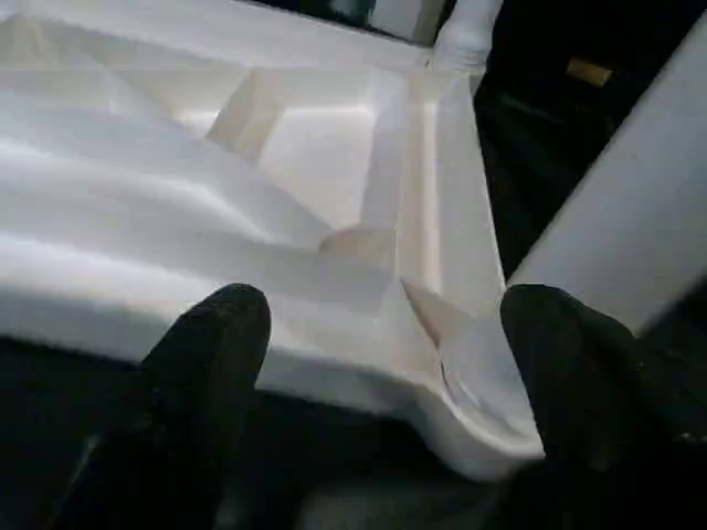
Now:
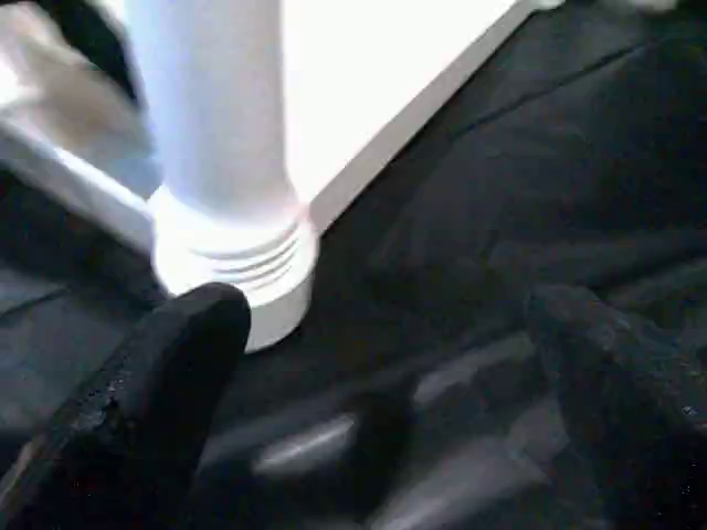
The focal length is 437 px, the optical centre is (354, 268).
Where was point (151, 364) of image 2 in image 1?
on the gripper
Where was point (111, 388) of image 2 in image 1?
on the gripper
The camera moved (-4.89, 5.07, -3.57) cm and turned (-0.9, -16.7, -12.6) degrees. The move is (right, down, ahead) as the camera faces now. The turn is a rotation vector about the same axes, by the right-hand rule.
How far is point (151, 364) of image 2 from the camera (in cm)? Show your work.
Match in image 1: it moves with the camera, so can't triangulate
Estimated depth: about 7.0 cm
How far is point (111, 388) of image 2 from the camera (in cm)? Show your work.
Match in image 1: it moves with the camera, so can't triangulate
Estimated depth: about 6.5 cm
